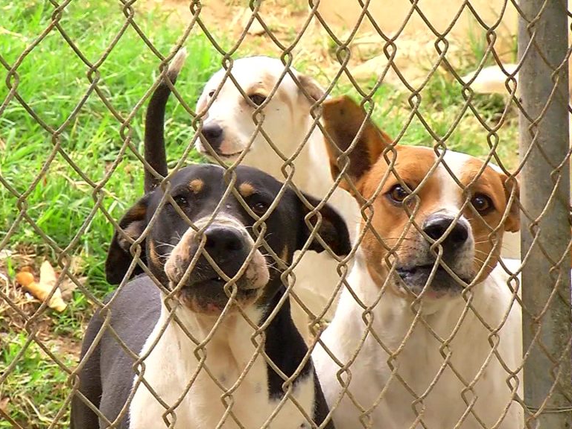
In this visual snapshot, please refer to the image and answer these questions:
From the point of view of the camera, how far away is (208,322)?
2.62 metres

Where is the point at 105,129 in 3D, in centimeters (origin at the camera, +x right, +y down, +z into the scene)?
(-103, -48, 547)

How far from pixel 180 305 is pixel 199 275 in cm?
9

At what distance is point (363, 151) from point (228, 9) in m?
5.00

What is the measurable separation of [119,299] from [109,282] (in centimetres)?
46

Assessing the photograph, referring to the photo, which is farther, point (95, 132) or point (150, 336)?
point (95, 132)

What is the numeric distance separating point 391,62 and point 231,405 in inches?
33.7

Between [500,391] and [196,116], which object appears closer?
[196,116]

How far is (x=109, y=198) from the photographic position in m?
4.89

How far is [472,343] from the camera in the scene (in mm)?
3070

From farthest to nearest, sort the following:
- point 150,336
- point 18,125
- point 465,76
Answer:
point 465,76 > point 18,125 > point 150,336

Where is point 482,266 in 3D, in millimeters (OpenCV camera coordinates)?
(595, 157, 2902)

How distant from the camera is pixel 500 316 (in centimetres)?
312

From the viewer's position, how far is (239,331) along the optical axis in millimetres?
2668

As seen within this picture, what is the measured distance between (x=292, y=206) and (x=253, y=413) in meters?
0.61

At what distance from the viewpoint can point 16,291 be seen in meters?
4.33

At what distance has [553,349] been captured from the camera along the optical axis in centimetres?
267

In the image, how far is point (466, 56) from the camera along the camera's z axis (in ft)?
25.4

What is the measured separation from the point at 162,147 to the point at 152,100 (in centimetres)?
18

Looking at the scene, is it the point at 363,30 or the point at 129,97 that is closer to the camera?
the point at 129,97

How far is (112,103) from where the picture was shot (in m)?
5.57

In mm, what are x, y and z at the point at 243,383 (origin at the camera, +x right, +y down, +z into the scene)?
(-115, 464, 2626)

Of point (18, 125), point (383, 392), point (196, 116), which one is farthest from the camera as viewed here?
point (18, 125)
